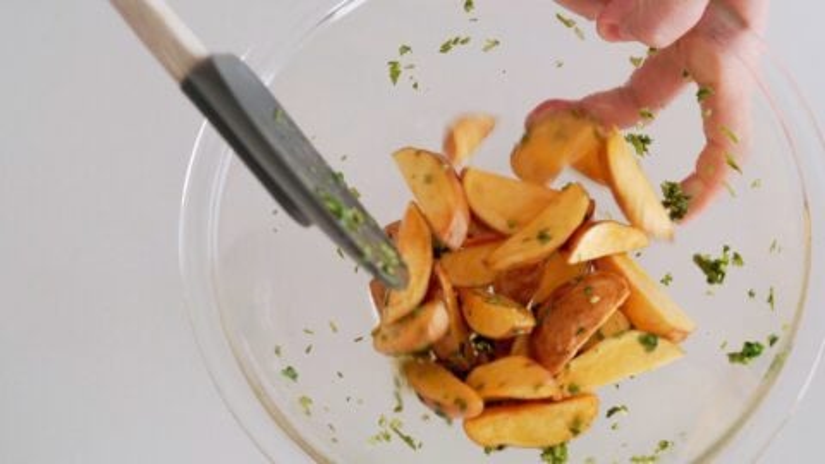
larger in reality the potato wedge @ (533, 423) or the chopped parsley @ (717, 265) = the potato wedge
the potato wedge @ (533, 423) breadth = 24 mm
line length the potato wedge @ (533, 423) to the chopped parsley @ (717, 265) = 161 mm
